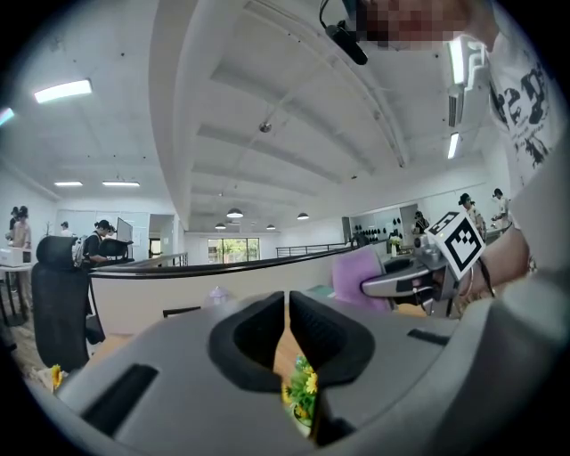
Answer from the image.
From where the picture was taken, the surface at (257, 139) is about 2.90m away.
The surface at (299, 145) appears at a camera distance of 3.22m.
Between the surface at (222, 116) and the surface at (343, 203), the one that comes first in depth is the surface at (222, 116).
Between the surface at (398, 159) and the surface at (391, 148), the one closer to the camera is the surface at (391, 148).
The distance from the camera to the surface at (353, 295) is 0.18m.
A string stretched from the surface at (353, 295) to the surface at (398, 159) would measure 5.29m.
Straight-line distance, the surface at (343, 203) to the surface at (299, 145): 3.24m.
